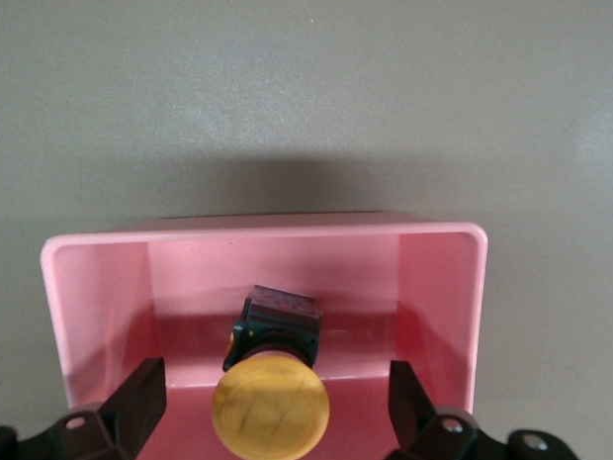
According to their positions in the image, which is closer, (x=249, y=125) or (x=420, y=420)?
(x=420, y=420)

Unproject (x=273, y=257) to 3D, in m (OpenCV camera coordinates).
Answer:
(-0.017, 0.014, 0.195)

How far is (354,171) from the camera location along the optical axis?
7.52 inches

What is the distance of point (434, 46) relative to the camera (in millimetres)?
182

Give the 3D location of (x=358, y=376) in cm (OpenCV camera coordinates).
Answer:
(2.9, 8.2, 21.3)

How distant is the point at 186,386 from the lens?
20.5cm

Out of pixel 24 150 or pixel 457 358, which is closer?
pixel 457 358

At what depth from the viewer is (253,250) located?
193mm

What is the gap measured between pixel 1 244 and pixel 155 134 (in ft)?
0.307

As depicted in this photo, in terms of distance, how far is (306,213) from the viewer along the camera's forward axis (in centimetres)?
19.3

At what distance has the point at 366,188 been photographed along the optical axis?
193 mm

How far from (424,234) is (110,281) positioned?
135 millimetres

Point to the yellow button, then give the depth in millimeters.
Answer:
[271,408], 120 millimeters

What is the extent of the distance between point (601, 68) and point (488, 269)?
0.376 ft

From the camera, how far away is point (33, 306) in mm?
191

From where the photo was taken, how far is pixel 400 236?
7.79 inches

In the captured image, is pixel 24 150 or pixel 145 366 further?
pixel 24 150

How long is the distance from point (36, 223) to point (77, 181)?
2.9 centimetres

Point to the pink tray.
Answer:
[264,230]
